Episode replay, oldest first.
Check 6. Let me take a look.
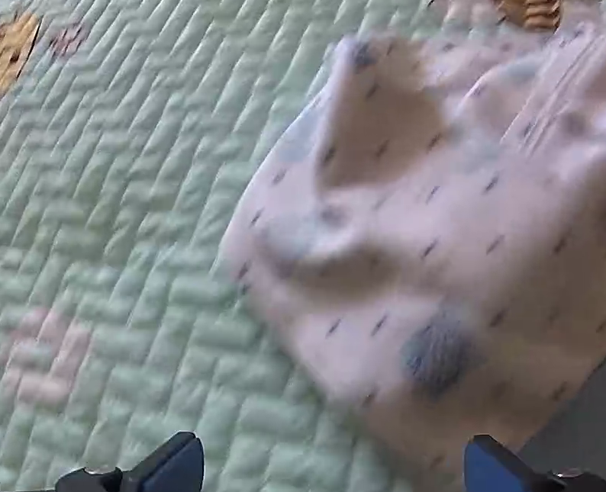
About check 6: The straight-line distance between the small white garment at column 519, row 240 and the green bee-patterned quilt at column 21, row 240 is 0.232 m.
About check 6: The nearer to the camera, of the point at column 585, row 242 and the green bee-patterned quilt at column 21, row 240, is the point at column 585, row 242.
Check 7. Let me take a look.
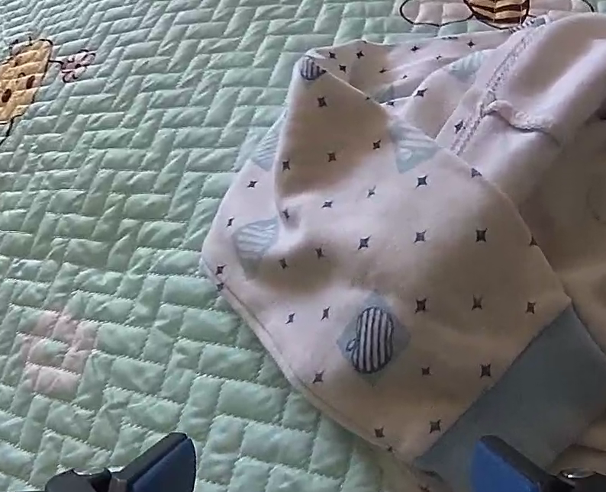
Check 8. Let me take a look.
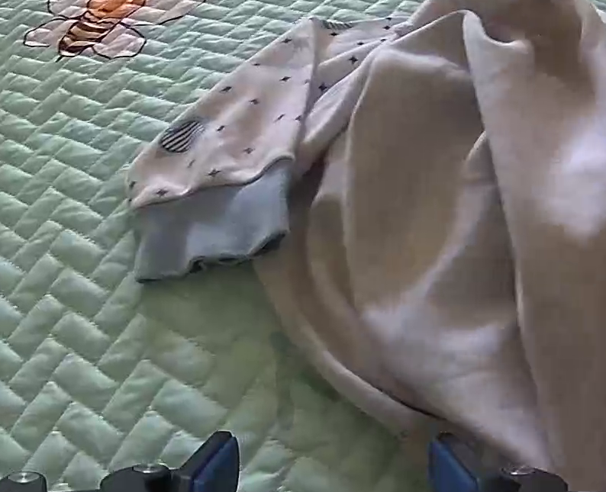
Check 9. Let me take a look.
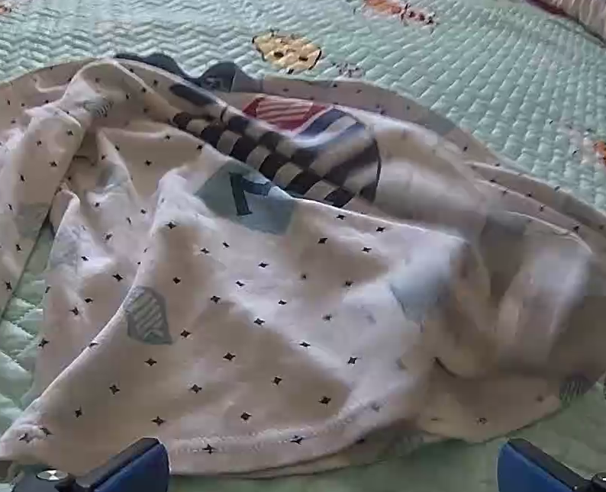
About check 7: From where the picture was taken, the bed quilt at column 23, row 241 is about 0.308 m away.
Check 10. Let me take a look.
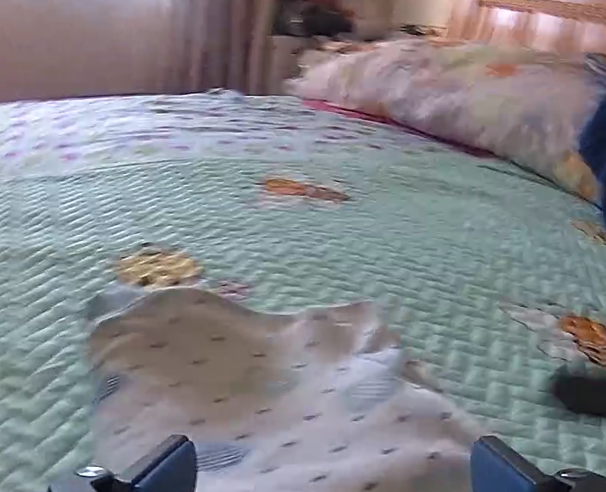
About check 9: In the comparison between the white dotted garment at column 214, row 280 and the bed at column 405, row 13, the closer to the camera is the white dotted garment.
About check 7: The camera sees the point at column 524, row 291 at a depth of 0.140 m.
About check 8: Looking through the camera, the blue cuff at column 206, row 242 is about 0.238 m away.
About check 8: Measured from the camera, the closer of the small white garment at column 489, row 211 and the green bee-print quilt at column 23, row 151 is the small white garment.
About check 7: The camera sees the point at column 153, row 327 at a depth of 0.254 m.
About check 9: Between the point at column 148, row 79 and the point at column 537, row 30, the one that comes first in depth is the point at column 148, row 79.
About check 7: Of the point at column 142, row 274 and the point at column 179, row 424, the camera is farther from the point at column 142, row 274.
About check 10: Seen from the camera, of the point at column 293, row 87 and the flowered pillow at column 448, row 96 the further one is the point at column 293, row 87.
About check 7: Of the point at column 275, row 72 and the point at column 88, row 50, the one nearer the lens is the point at column 275, row 72.
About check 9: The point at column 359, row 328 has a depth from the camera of 0.263 m.
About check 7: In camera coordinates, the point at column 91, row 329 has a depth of 0.264 m.
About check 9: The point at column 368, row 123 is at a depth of 0.362 m.
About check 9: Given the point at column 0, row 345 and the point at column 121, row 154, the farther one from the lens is the point at column 121, row 154.
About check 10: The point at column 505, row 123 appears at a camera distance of 1.044 m.
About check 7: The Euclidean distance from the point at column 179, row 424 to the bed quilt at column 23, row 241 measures 0.159 m.
